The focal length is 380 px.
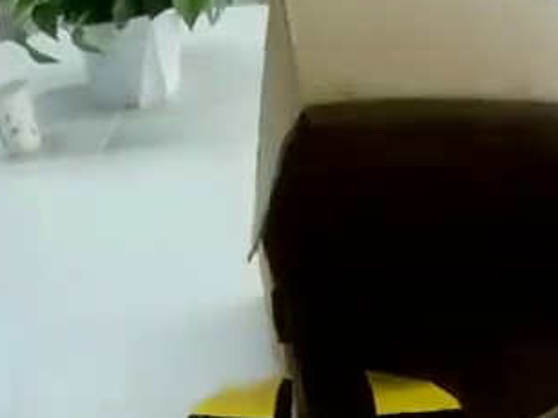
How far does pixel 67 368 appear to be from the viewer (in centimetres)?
22.3

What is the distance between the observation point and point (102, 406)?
8.08 inches

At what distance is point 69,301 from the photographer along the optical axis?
0.26m

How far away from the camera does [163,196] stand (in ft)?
1.16

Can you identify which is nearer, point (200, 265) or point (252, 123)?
point (200, 265)

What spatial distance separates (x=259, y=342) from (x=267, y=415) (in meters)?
0.17

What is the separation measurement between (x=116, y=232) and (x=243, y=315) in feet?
0.47

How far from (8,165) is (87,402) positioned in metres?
0.34

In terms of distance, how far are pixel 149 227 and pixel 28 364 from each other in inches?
6.27

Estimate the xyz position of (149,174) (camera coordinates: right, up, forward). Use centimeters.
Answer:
(-13.3, 3.5, 37.8)

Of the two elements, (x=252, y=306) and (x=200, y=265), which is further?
(x=200, y=265)

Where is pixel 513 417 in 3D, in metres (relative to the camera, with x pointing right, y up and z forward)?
(0.151, -0.139, 0.191)

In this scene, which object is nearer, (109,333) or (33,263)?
(109,333)

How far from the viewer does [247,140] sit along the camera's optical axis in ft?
1.40

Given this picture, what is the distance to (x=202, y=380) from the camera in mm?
224

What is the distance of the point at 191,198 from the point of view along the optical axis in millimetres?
353

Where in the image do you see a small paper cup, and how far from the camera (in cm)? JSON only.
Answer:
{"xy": [13, 118], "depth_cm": 37.7}

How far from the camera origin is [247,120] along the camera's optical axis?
1.504ft

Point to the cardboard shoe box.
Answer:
(444, 225)
